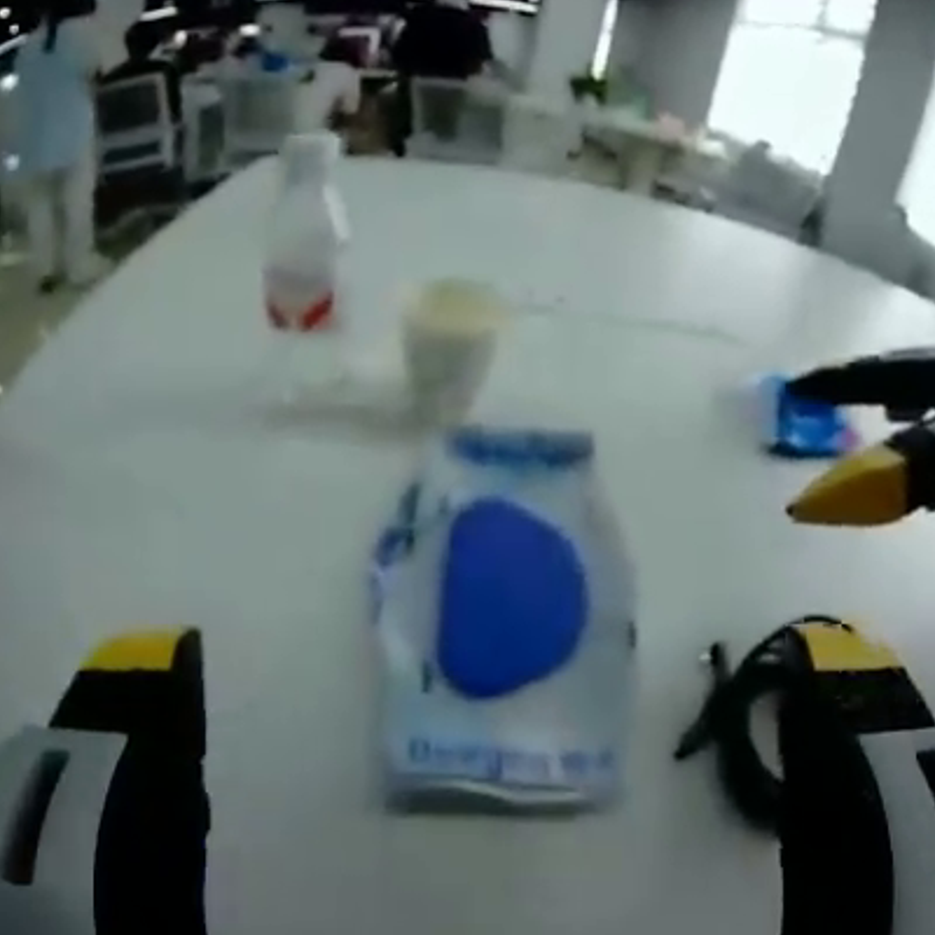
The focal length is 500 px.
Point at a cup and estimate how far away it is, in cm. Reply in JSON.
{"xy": [454, 319], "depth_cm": 29.7}
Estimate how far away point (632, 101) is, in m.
2.819
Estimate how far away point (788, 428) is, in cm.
37.1
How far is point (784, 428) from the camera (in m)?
0.369
